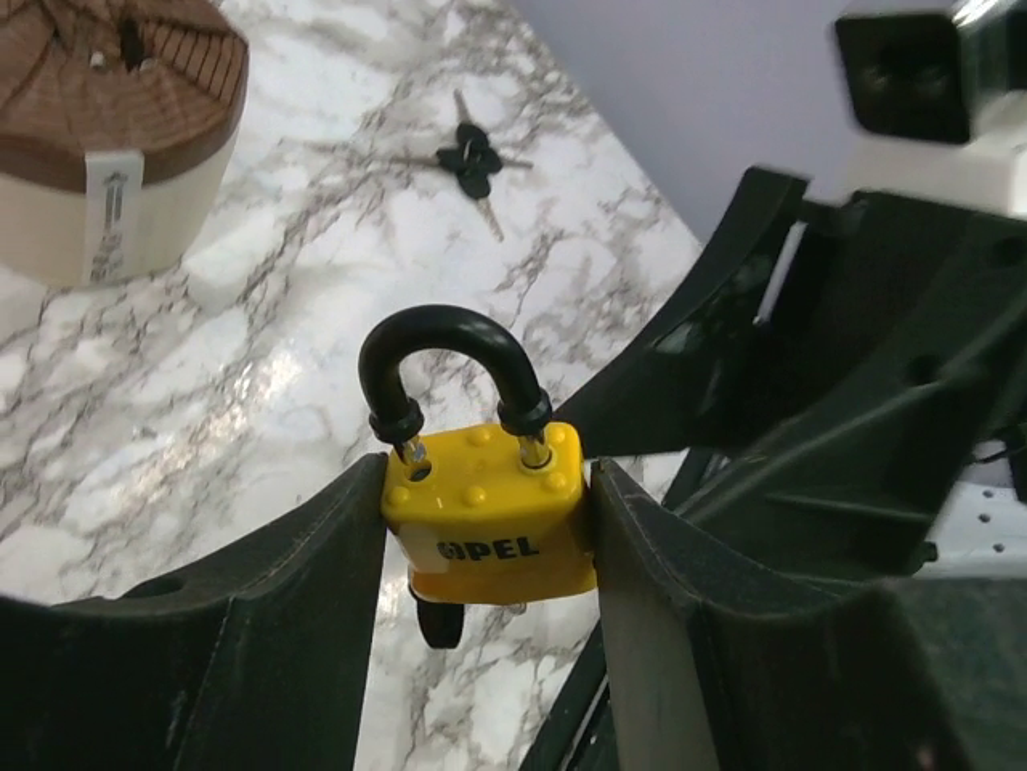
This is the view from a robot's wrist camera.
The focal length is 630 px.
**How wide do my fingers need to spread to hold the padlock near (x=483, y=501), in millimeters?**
42

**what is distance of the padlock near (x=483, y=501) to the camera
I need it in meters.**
0.128

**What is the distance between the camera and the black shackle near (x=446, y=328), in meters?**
0.108

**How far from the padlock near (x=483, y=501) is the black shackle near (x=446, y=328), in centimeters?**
3.9

